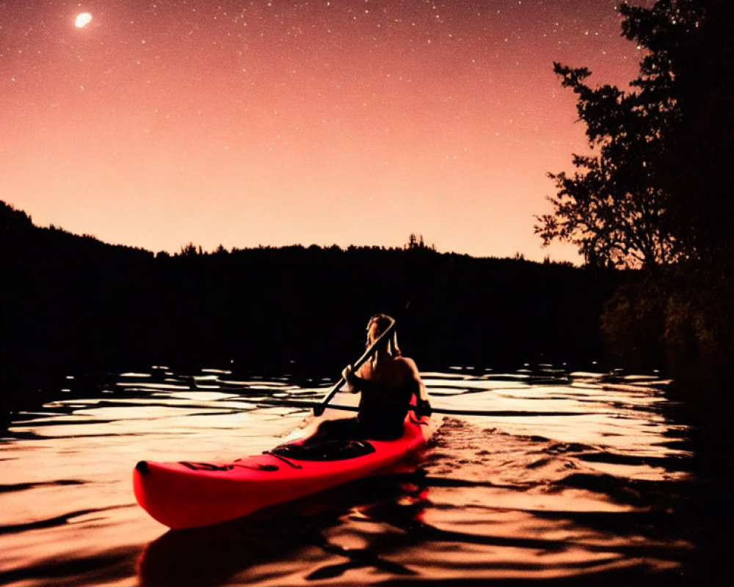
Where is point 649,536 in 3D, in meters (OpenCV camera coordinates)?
(1.85, 1.59, 4.50)

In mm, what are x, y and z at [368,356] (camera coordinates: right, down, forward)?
(12, 686, 7406)

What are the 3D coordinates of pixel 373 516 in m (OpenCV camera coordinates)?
(0.05, 1.63, 5.01)

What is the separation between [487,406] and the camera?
441 inches

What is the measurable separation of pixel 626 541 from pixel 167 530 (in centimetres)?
301

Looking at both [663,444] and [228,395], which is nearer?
[663,444]

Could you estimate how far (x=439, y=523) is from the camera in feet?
15.7

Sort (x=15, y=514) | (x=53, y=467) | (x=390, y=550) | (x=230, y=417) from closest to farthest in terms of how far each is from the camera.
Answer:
(x=390, y=550)
(x=15, y=514)
(x=53, y=467)
(x=230, y=417)

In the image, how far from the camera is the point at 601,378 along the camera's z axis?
16.1 meters

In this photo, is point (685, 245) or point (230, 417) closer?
point (230, 417)

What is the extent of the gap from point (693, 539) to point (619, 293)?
2342 centimetres

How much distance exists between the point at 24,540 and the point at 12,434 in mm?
4424

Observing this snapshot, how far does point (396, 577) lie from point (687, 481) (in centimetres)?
349

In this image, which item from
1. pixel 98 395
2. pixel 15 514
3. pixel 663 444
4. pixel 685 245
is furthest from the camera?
pixel 685 245

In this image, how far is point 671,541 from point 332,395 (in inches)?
164

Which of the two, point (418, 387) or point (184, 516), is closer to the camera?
point (184, 516)

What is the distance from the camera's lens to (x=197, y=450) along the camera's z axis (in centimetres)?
736

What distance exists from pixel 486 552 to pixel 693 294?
20636 millimetres

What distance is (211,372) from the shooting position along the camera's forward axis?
679 inches

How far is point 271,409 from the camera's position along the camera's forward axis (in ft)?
35.6

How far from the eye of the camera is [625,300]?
85.8 ft

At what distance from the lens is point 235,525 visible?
474cm

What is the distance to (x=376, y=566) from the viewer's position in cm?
393
